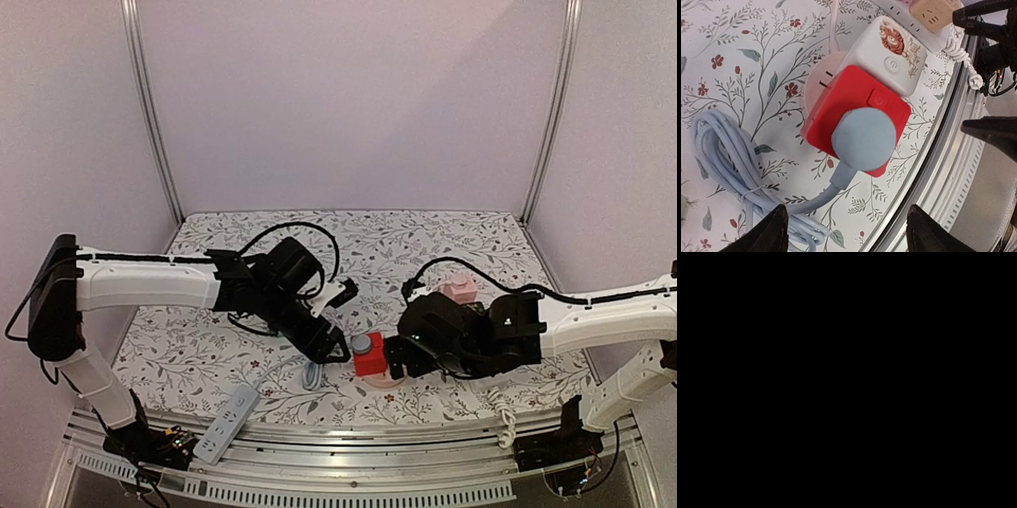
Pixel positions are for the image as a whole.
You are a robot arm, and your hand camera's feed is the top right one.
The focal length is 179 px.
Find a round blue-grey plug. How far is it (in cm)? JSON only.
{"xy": [865, 137], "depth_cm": 9.6}
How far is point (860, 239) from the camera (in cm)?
19.8
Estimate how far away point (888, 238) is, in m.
0.218
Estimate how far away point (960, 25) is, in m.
0.119
